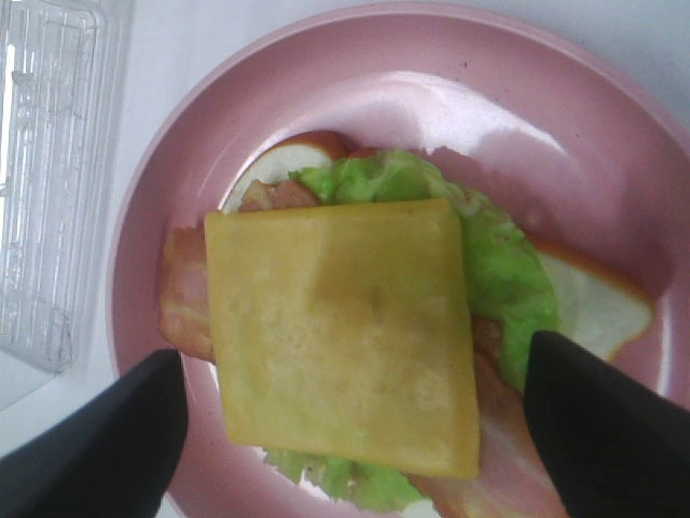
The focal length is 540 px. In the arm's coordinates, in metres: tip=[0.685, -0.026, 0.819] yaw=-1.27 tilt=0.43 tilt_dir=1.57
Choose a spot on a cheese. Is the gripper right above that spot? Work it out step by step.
Cheese: pixel (341, 337)
Spot straight below the gripper: (396, 318)
Gap right in the picture: about -0.017 m
Gap up in the picture: about -0.008 m
Picture right, in the arm's axes = (cos(yaw), sin(yaw)) = (cos(-1.27), sin(-1.27)) = (0.296, -0.955)
Picture up, in the arm's axes = (-sin(yaw), cos(yaw)) = (0.955, 0.296)
Move = gap right * picture right + gap up * picture up = -0.017 * (0.296, -0.955) + (-0.008) * (0.955, 0.296) = (-0.013, 0.014) m
New position = tip + move = (0.685, -0.026) + (-0.013, 0.014) = (0.672, -0.012) m
Distance to move = sqrt((-0.013)^2 + 0.014^2) = 0.019 m
Lined up (within 0.02 m)? 0.019 < 0.02, so yes
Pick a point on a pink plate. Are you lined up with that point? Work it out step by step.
Pink plate: pixel (568, 145)
Spot straight below the gripper: (396, 318)
Gap right in the picture: about 0.040 m
Gap up in the picture: about 0.049 m
Picture right, in the arm's axes = (cos(yaw), sin(yaw)) = (cos(-1.27), sin(-1.27)) = (0.296, -0.955)
Picture up, in the arm's axes = (-sin(yaw), cos(yaw)) = (0.955, 0.296)
Move = gap right * picture right + gap up * picture up = 0.040 * (0.296, -0.955) + 0.049 * (0.955, 0.296) = (0.059, -0.024) m
New position = tip + move = (0.685, -0.026) + (0.059, -0.024) = (0.744, -0.050) m
Distance to move = sqrt(0.059^2 + (-0.024)^2) = 0.064 m
Lined up (within 0.02 m)? 0.064 >= 0.02, so no
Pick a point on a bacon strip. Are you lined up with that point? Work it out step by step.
Bacon strip: pixel (513, 488)
Spot straight below the gripper: (396, 318)
Gap right in the picture: about 0.035 m
Gap up in the picture: about -0.045 m
Picture right, in the arm's axes = (cos(yaw), sin(yaw)) = (cos(-1.27), sin(-1.27)) = (0.296, -0.955)
Picture up, in the arm's axes = (-sin(yaw), cos(yaw)) = (0.955, 0.296)
Move = gap right * picture right + gap up * picture up = 0.035 * (0.296, -0.955) + (-0.045) * (0.955, 0.296) = (-0.033, -0.047) m
New position = tip + move = (0.685, -0.026) + (-0.033, -0.047) = (0.652, -0.073) m
Distance to move = sqrt((-0.033)^2 + (-0.047)^2) = 0.057 m
Lined up (within 0.02 m)? 0.057 >= 0.02, so no
